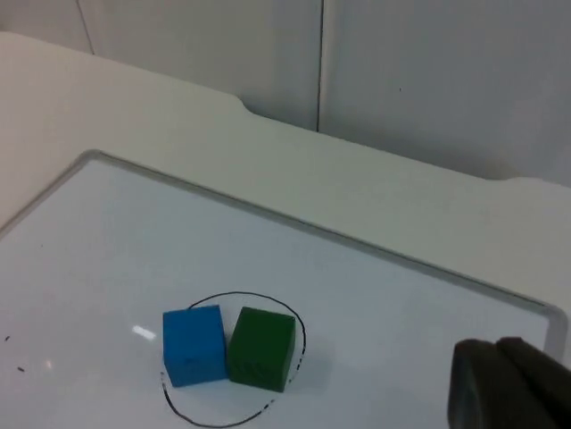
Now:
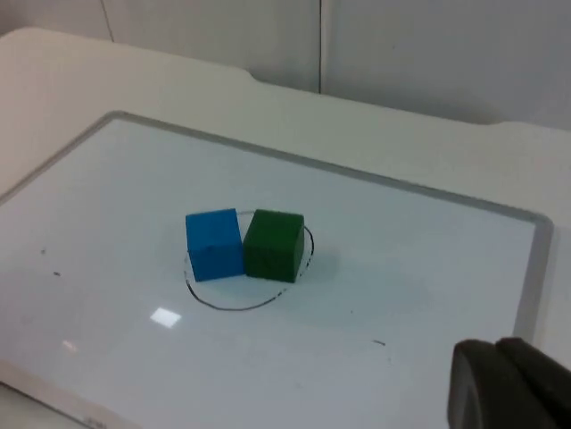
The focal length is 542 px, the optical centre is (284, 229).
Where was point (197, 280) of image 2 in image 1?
[175, 386]
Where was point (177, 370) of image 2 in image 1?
out of view
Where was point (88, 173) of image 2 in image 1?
[60, 233]
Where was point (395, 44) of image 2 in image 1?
[402, 88]
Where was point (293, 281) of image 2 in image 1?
[281, 390]
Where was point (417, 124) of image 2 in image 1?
[422, 178]
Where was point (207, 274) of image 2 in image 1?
[186, 380]
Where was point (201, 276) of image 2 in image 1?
[179, 382]
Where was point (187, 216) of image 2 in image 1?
[165, 314]
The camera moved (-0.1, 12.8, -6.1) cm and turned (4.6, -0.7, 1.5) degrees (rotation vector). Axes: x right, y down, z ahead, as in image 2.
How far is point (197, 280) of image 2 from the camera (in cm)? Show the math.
Match in image 1: (175, 386)
Lens distortion: small
With the camera's turn undone = (175, 386) rotated by (-4.6, 0.7, -1.5) degrees = (184, 437)
Disparity in y = 437 − 280 = 157 px
Pixels from centre = 437 − 229 = 208 px
Depth = (focal length × move down − pixels from centre × move ahead) ÷ disparity = (542 × 12.8 − 208 × (-6.1)) ÷ 157 = (6937.6 − (-1268.8)) ÷ 157 = 8206.4 ÷ 157 = 52.3 cm
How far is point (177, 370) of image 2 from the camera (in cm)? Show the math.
Match in image 1: out of view, so can't triangulate
Depth ≈ 45.8 cm
